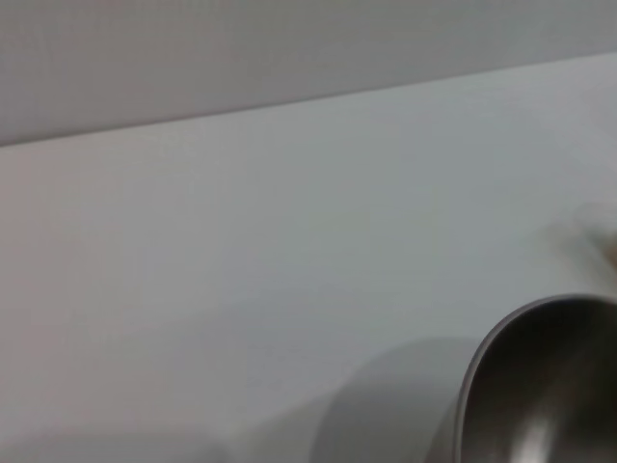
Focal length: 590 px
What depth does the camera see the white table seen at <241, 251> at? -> 381mm
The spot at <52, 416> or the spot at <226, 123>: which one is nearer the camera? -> The spot at <52, 416>
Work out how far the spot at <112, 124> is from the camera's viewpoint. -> 423mm
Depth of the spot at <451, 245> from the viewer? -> 414mm
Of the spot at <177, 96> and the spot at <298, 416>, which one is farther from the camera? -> The spot at <177, 96>
